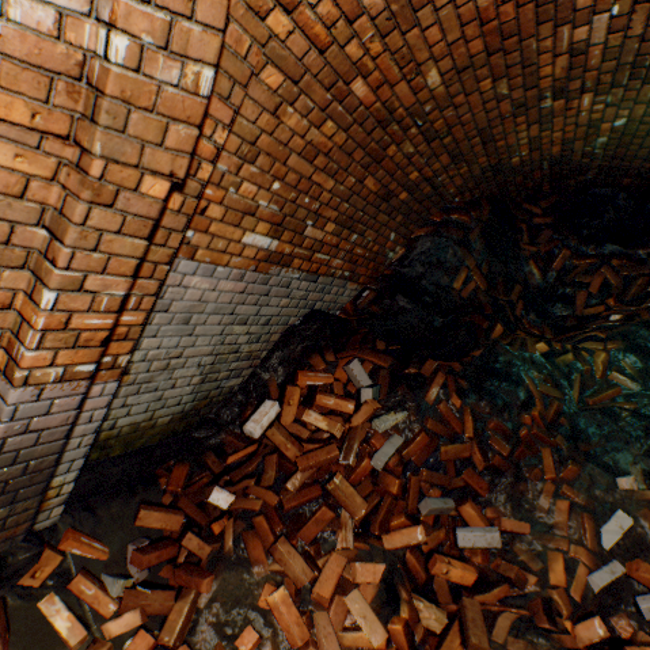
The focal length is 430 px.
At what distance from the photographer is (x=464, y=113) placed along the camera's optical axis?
3274mm

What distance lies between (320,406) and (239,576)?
1336 mm

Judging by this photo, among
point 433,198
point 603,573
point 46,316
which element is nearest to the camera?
point 46,316

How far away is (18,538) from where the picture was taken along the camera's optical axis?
2304 mm

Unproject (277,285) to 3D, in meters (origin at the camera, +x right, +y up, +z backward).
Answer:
(-0.38, 0.31, -3.48)

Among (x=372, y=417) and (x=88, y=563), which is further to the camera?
(x=372, y=417)

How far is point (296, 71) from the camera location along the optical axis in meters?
2.17

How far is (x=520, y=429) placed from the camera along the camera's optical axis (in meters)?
3.77

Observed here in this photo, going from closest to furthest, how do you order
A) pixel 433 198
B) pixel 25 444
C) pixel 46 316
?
pixel 46 316, pixel 25 444, pixel 433 198

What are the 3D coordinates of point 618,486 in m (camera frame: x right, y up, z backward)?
(2.37, -1.31, -3.55)

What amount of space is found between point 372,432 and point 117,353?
6.38ft

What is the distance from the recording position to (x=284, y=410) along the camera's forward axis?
344cm

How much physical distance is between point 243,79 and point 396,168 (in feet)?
6.20

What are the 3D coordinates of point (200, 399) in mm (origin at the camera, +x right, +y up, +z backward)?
(-1028, -615, -3552)

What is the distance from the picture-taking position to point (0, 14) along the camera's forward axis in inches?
48.7

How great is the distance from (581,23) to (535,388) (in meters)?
2.82

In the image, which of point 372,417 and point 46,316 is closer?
point 46,316

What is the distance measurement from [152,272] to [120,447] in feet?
5.14

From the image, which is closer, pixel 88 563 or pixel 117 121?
pixel 117 121

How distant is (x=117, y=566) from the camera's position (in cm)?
281

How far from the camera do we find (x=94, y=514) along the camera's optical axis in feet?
9.36

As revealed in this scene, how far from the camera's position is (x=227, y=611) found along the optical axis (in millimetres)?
2638

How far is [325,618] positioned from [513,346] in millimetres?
3026
